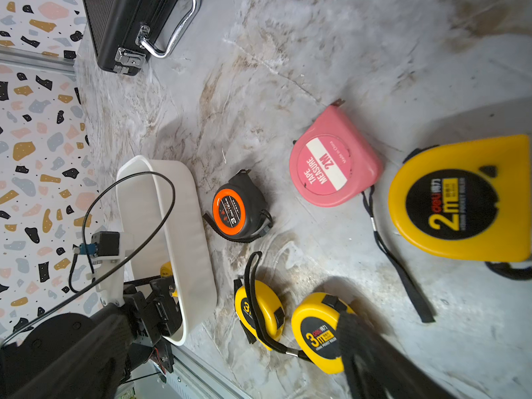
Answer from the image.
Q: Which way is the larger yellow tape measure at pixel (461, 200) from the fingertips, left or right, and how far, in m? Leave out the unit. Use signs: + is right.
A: +0.115
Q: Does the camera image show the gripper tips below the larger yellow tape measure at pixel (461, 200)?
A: yes
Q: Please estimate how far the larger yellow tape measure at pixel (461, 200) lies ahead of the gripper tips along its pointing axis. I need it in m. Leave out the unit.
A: 0.040
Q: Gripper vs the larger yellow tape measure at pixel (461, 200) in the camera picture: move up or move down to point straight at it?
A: up
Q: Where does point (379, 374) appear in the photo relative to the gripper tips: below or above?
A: below
